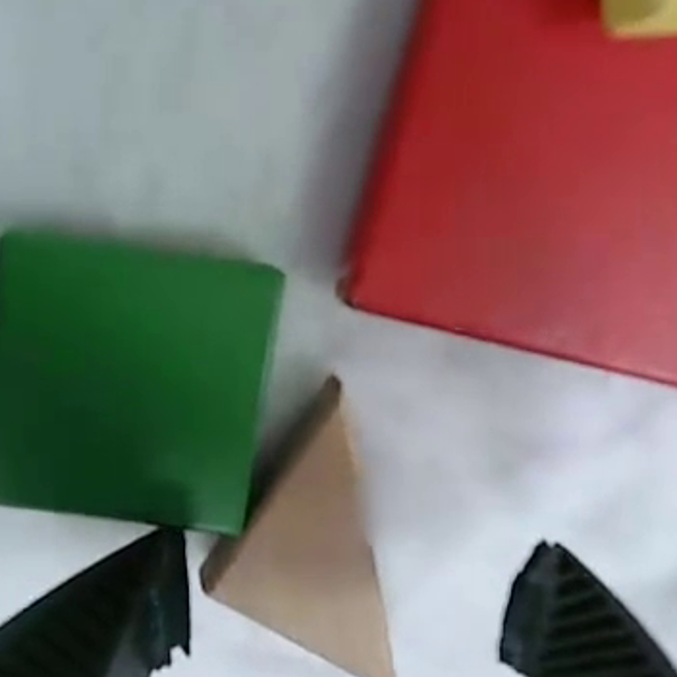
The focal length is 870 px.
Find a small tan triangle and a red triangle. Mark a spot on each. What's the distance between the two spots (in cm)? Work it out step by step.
Small tan triangle: pixel (311, 546), depth ~ 11.9 cm
Red triangle: pixel (564, 211), depth ~ 10.4 cm
Gap across the image ~ 5.1 cm
Depth gap = 11.9 - 10.4 = 1.5 cm
Distance = sqrt(gap across the image**2 + depth gap**2) = sqrt(5.1**2 + 1.5**2) = 5.3 cm
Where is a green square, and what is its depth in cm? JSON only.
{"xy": [126, 379], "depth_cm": 10.6}
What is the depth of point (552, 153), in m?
0.102
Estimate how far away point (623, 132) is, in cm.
10.2
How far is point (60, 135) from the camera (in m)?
0.106
